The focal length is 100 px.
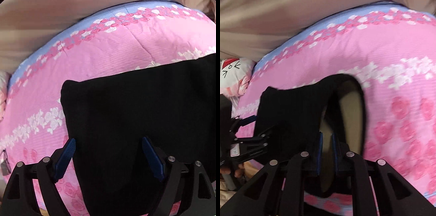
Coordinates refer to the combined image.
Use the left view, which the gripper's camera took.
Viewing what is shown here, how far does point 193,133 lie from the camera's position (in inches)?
4.26

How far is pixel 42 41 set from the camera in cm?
35.7

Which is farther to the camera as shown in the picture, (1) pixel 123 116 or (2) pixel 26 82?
(2) pixel 26 82

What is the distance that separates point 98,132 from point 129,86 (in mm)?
83

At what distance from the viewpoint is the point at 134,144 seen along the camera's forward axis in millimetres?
129

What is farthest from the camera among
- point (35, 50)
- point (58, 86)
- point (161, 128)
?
point (35, 50)

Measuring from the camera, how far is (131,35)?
219 millimetres

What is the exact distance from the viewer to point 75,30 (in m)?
0.318

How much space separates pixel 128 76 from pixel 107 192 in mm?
189

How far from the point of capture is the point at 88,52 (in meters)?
0.242

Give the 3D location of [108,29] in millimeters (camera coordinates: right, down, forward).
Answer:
(1, -249, 256)

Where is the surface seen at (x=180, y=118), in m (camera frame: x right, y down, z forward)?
(0.105, 0.014, 0.122)

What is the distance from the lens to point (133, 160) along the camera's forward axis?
0.403ft

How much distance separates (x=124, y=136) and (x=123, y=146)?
0.047ft

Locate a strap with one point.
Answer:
(5, 166)

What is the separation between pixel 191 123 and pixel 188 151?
0.137ft

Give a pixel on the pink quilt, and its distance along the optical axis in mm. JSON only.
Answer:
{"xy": [108, 50], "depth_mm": 222}

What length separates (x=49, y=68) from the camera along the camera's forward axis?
0.922 ft
